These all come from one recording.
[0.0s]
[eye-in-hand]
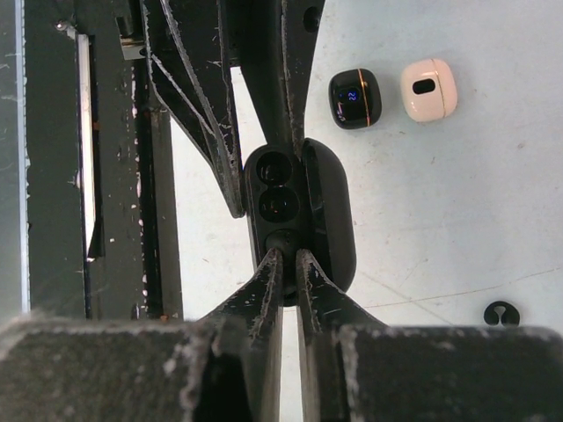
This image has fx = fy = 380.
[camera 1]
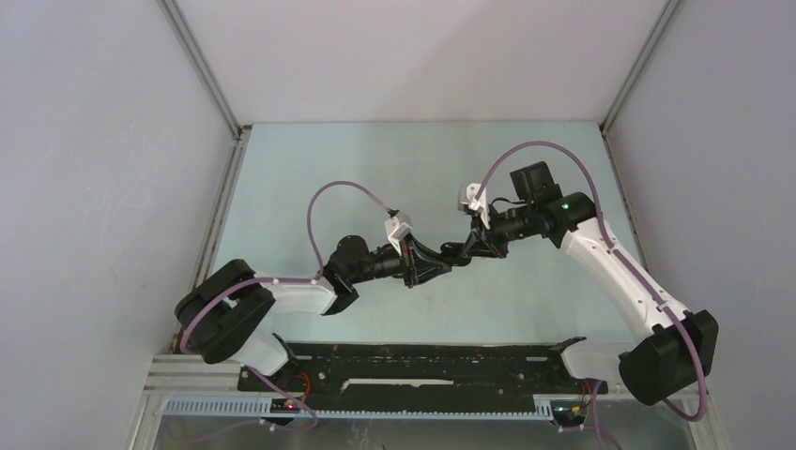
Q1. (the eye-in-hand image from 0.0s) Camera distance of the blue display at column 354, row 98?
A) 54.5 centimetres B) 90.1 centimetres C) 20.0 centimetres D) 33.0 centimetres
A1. D)

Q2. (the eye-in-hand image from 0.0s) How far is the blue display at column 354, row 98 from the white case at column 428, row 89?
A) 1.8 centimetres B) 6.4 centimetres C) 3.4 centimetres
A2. B)

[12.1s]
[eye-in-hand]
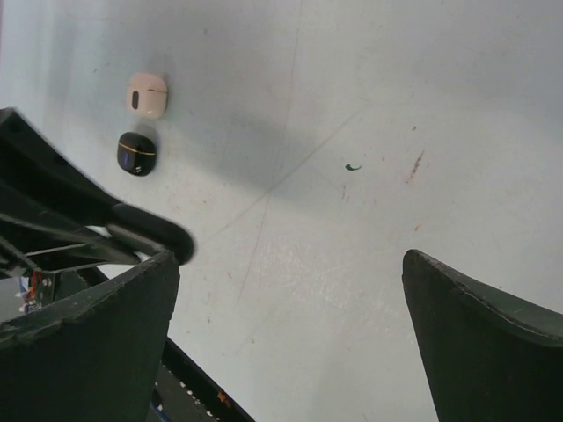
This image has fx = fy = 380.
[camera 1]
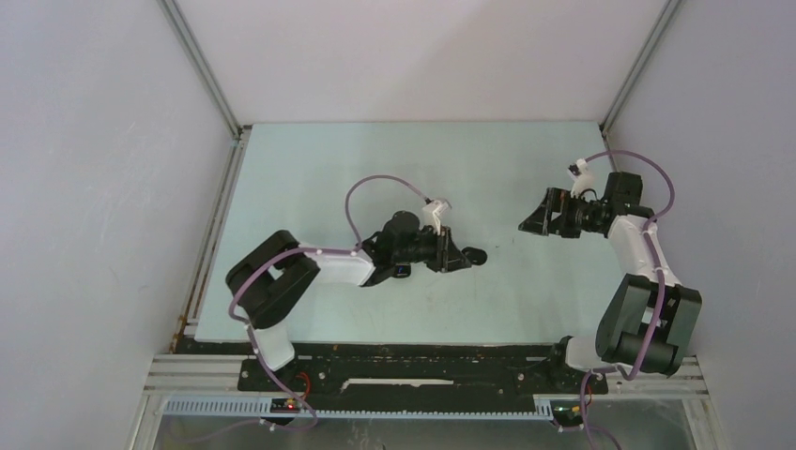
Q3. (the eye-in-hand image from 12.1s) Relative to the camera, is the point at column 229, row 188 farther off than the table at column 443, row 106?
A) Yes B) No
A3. A)

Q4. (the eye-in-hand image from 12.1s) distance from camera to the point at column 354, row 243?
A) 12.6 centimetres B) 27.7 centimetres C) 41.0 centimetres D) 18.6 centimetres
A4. B)

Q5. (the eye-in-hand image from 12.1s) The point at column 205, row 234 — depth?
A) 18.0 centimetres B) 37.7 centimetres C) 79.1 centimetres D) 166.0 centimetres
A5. B)

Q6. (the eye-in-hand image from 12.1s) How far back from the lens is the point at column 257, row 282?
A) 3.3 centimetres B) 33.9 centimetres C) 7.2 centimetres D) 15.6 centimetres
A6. B)

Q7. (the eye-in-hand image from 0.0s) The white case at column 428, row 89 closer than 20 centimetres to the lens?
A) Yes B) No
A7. B)

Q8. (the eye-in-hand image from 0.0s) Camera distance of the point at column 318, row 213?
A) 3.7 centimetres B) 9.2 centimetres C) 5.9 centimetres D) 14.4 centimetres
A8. D)

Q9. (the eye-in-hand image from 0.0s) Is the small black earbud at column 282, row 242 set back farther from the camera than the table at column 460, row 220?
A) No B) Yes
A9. A)

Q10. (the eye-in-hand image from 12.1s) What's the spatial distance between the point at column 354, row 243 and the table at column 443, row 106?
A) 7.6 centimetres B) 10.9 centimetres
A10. B)

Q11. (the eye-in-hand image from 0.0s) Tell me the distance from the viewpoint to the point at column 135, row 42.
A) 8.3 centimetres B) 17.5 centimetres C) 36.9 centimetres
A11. B)

